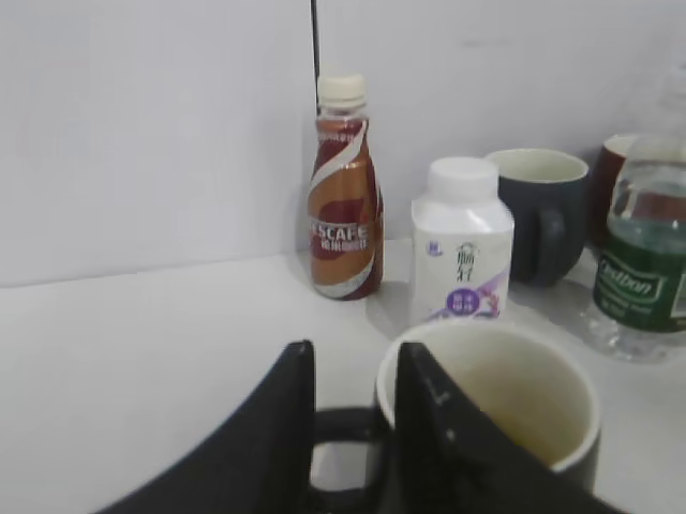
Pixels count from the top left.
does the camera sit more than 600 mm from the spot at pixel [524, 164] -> no
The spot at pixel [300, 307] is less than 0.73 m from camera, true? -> yes
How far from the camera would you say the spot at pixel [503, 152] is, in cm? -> 44.0
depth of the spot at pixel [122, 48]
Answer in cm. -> 36.9
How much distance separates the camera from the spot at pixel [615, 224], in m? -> 0.316
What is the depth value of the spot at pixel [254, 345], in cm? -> 35.6
